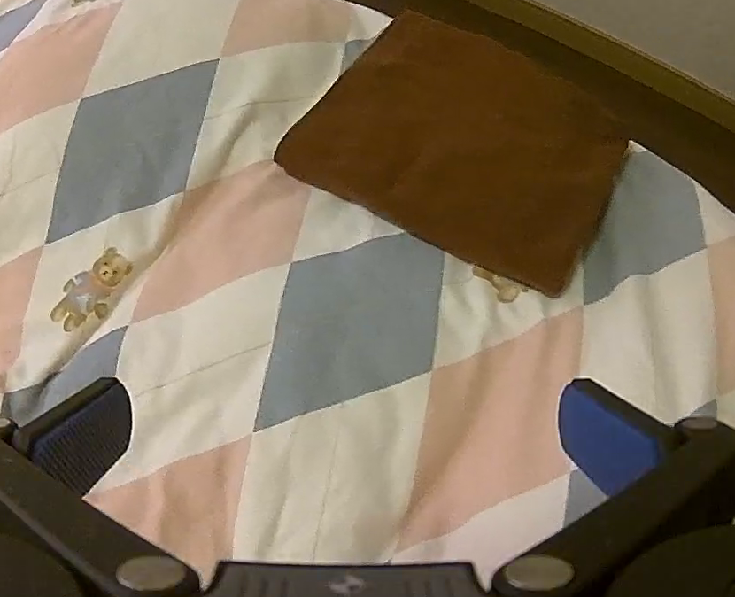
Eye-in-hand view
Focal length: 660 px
Length of the straight line joining the diamond-patterned quilt located at column 23, row 153 and the brown garment located at column 462, row 153?
A: 61.3 inches B: 121.2 inches C: 15.7 inches D: 31.0 inches
Answer: C
How much depth separates the spot at pixel column 499, row 408 from the spot at pixel column 587, row 34?
A: 36.1 inches B: 58.9 inches
Answer: A
What's the 3D distance the spot at pixel column 337, row 419 to the spot at pixel column 499, row 408?
A: 4.7 inches B: 7.6 inches C: 2.9 inches
Answer: A
